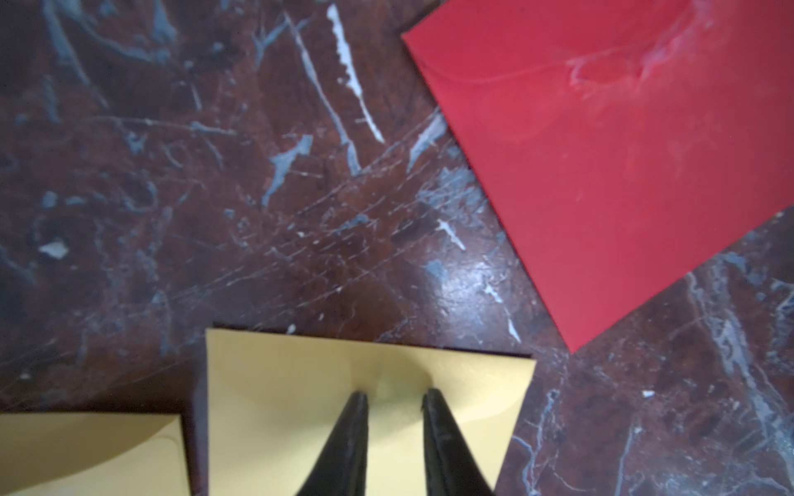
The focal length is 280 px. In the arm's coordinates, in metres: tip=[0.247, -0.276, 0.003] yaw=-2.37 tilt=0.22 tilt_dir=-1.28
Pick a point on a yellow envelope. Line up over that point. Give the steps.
Yellow envelope: pixel (282, 381)
Going straight down, the gripper lands at: (394, 399)
Gap right in the image ≈ -0.037 m
Gap up in the image ≈ 0.009 m
Image right, in the arm's axes = (cos(yaw), sin(yaw)) = (cos(-2.37), sin(-2.37)) = (-0.717, -0.697)
Image up, in the arm's axes = (-sin(yaw), cos(yaw)) = (0.697, -0.717)
Move = gap right · image right + gap up · image up = -0.037 · (-0.717, -0.697) + 0.009 · (0.697, -0.717) = (0.033, 0.019) m
Goal = tip + move = (0.247, -0.276) + (0.033, 0.019) = (0.280, -0.257) m
Distance to move = √(0.033² + 0.019²) = 0.038 m
Lined up already (within 0.02 m)? 0.038 ≥ 0.02, so no
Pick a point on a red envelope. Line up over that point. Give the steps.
Red envelope: pixel (618, 109)
Going straight down, the gripper lands at: (394, 399)
Gap right in the image ≈ 0.063 m
Gap up in the image ≈ 0.088 m
Image right, in the arm's axes = (cos(yaw), sin(yaw)) = (cos(-2.37), sin(-2.37)) = (-0.717, -0.697)
Image up, in the arm's axes = (-sin(yaw), cos(yaw)) = (0.697, -0.717)
Move = gap right · image right + gap up · image up = 0.063 · (-0.717, -0.697) + 0.088 · (0.697, -0.717) = (0.016, -0.107) m
Goal = tip + move = (0.247, -0.276) + (0.016, -0.107) = (0.263, -0.383) m
Distance to move = √(0.016² + (-0.107)²) = 0.108 m
Lined up already (within 0.02 m)? 0.108 ≥ 0.02, so no
